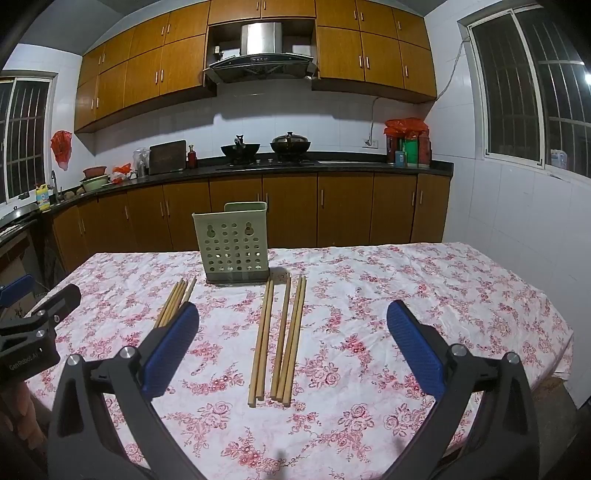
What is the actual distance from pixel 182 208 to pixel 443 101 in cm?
237.7

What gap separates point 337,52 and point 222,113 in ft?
3.777

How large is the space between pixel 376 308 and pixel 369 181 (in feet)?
4.506

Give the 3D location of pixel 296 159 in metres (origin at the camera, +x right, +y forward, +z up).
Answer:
(0.018, 1.727, 0.644)

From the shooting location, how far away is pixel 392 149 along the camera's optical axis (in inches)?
73.30

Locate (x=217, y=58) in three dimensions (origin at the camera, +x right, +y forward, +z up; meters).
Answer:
(-0.723, 1.522, 1.713)

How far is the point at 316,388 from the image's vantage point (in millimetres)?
216

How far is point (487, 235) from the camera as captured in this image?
3.886 ft

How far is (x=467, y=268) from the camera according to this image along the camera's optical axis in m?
0.451

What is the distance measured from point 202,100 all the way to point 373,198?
5.860ft

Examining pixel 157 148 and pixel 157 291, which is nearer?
pixel 157 291

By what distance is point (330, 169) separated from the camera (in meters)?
1.498

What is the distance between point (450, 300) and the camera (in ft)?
1.118

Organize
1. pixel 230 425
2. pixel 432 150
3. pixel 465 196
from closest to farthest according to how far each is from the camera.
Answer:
pixel 230 425, pixel 465 196, pixel 432 150

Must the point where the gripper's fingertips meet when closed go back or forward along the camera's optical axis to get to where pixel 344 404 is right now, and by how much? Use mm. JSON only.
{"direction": "forward", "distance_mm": 66}

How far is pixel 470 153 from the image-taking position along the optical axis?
49.68 inches

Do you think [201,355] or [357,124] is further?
[357,124]

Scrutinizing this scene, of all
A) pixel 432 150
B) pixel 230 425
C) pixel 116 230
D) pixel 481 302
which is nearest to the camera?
pixel 230 425

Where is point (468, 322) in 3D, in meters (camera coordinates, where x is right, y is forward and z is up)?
(0.289, 0.277, -0.135)

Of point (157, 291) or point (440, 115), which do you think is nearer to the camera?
point (157, 291)

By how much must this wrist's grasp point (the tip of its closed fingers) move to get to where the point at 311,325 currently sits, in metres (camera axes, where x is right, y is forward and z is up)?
(0.025, 0.191, -0.088)

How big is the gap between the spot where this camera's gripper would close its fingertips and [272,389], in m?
0.159

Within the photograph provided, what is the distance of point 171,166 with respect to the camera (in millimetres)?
1864

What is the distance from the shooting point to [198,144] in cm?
187.8

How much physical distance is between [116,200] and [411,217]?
2440mm

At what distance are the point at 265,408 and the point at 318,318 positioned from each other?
0.166 meters

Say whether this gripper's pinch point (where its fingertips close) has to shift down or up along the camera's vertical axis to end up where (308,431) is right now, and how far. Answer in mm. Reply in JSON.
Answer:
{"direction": "down", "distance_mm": 153}
